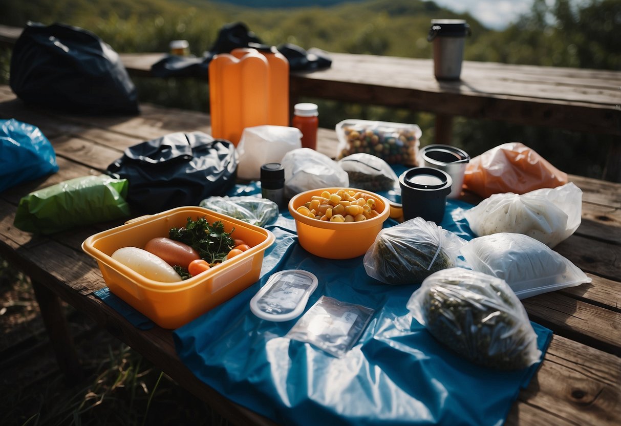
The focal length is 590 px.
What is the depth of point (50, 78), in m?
1.45
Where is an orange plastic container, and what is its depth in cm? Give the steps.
Location: (188, 290)
Endpoints: (101, 268), (261, 264)
Apparent size = sqrt((261 - 101)^2 + (268 - 264)^2) = 160 px
Real size ≈ 20.3 cm
Distance from the camera = focal length * real size / apparent size = 590 * 20.3 / 160 = 74.9 cm
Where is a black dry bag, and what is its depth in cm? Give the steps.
Location: (175, 170)
Endpoints: (108, 174), (238, 160)
Apparent size = sqrt((238 - 108)^2 + (174 - 160)^2) = 131 px
Real size ≈ 22.3 cm
Distance from the camera = focal length * real size / apparent size = 590 * 22.3 / 131 = 100.4 cm
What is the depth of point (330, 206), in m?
0.85
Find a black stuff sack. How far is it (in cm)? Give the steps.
Location: (70, 72)
Endpoints: (13, 49), (136, 97)
Apparent size = sqrt((136 - 13)^2 + (97 - 49)^2) = 132 px
Real size ≈ 32.5 cm
Distance from the camera = focal length * real size / apparent size = 590 * 32.5 / 132 = 145.3 cm
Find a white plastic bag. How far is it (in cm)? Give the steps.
Location: (476, 318)
Endpoints: (422, 285), (539, 357)
Apparent size = sqrt((539 - 422)^2 + (357 - 285)^2) = 137 px
Real size ≈ 15.8 cm
Distance from the camera = focal length * real size / apparent size = 590 * 15.8 / 137 = 68.0 cm
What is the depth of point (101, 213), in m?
0.95
